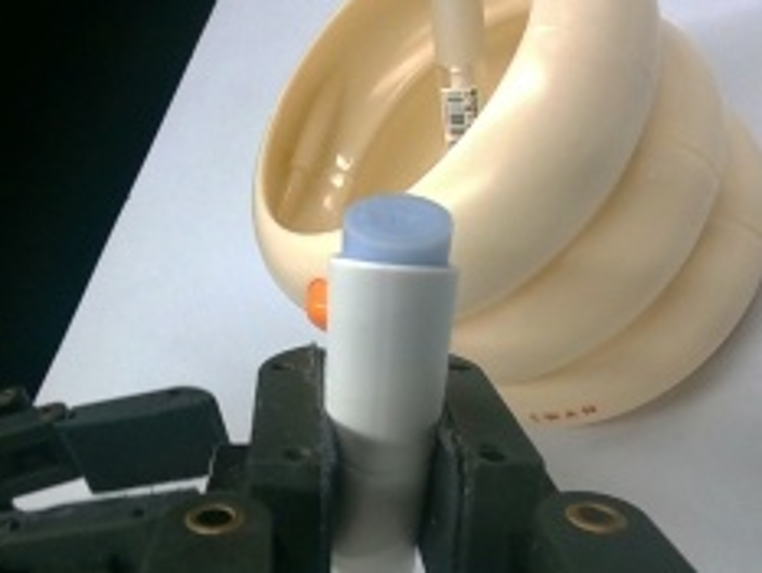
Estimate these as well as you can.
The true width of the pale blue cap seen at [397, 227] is 12 mm.
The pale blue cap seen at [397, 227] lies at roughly 80 mm from the camera.
